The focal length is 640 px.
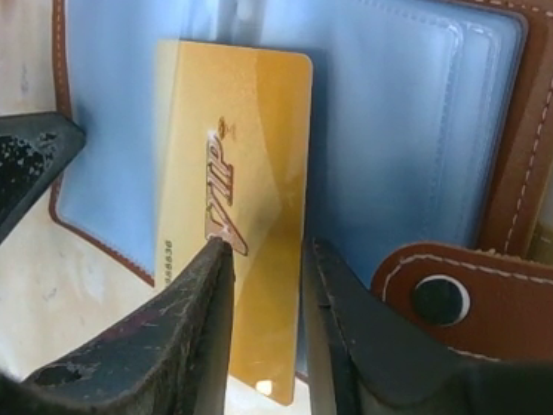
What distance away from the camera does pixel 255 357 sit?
0.165 meters

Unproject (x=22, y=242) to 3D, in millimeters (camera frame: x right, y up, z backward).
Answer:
(-101, -14, -258)

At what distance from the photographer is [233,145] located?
15.4 centimetres

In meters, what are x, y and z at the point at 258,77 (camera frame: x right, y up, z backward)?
(-0.004, 0.030, -0.144)

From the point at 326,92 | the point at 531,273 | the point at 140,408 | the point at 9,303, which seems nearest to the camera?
the point at 140,408

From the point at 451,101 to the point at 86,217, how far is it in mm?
135

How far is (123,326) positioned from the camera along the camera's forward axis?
0.095m

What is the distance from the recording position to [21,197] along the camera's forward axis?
188 millimetres

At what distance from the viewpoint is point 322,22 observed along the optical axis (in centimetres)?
13.6

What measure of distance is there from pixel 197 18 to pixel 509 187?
8.6 cm

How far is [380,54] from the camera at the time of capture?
0.128 m

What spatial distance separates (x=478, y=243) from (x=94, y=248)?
144 millimetres

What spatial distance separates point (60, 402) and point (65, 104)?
0.585 feet

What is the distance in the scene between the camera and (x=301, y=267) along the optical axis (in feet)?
0.496

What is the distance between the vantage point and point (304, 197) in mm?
145

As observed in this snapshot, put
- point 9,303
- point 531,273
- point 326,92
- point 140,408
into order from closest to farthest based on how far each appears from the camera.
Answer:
point 140,408
point 531,273
point 326,92
point 9,303

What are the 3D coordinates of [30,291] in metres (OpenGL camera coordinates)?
(-0.099, -0.033, -0.261)

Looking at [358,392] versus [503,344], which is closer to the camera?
[358,392]

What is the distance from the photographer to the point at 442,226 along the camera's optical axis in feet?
0.414

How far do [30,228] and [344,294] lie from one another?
0.180m

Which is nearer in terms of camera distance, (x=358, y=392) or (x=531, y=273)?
(x=358, y=392)

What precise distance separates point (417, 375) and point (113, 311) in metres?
0.169
